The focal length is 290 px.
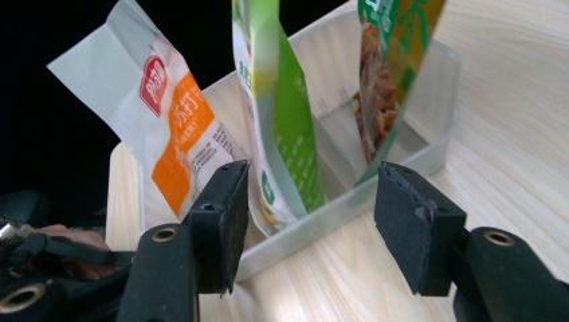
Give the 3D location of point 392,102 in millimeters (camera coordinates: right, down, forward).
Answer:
(65, -35, 175)

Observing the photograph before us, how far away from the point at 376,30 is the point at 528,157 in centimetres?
15.0

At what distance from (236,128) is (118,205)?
198 millimetres

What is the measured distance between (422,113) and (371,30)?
0.084 m

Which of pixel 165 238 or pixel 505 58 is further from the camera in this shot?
pixel 505 58

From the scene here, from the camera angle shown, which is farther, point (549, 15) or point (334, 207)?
point (549, 15)

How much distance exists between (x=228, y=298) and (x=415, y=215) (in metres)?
0.211

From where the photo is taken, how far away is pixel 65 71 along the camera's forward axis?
106 mm

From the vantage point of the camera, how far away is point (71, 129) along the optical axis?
866mm

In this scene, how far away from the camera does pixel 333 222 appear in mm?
227

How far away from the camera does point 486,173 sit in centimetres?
22.4

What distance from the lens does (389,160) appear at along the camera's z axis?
0.858ft

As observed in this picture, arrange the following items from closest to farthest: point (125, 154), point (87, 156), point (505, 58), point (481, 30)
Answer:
point (505, 58) < point (481, 30) < point (125, 154) < point (87, 156)

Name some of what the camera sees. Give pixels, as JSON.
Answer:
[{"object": "clear bin", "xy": [430, 144]}]

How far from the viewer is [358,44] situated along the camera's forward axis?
286 mm

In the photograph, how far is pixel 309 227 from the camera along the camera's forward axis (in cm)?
21.4

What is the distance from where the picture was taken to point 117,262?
17.1 cm

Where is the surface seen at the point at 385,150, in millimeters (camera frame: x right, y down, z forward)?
(64, -6, 185)
